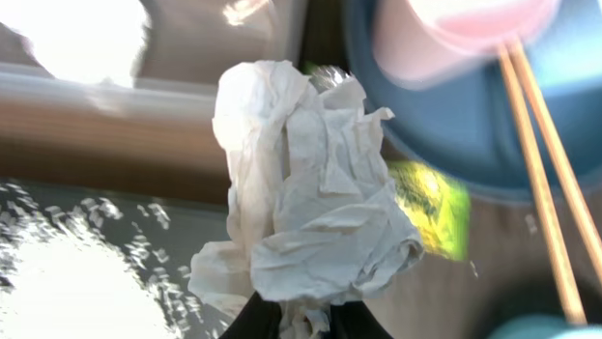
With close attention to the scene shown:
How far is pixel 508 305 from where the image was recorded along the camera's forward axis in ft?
0.718

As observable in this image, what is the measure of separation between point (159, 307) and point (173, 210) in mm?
65

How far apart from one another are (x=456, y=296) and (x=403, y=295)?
3.8cm

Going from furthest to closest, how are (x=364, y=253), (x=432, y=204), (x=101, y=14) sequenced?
(x=101, y=14), (x=432, y=204), (x=364, y=253)

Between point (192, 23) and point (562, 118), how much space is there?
265 millimetres

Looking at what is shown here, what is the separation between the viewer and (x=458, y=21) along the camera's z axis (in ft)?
0.463

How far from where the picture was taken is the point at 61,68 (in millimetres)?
211

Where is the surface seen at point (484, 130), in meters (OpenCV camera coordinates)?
(0.131, -0.028, 0.223)

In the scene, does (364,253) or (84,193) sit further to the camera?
(84,193)

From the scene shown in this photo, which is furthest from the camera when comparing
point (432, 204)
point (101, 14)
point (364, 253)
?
point (101, 14)

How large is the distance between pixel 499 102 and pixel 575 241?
115 millimetres

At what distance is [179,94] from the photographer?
217 millimetres

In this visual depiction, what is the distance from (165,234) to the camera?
0.209 meters

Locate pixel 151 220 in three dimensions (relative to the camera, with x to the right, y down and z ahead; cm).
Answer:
(-10.0, 3.4, 21.0)

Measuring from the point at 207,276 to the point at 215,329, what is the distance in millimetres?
139

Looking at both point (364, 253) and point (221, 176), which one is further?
point (221, 176)

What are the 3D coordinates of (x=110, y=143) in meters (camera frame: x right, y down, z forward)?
(-0.129, -0.018, 0.212)

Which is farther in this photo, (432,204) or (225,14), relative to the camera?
(225,14)

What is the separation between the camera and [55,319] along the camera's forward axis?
0.201 metres

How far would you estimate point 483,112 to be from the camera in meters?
0.224

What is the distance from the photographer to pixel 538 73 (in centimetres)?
19.9

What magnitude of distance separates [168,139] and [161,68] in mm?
50

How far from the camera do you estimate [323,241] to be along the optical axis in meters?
0.074
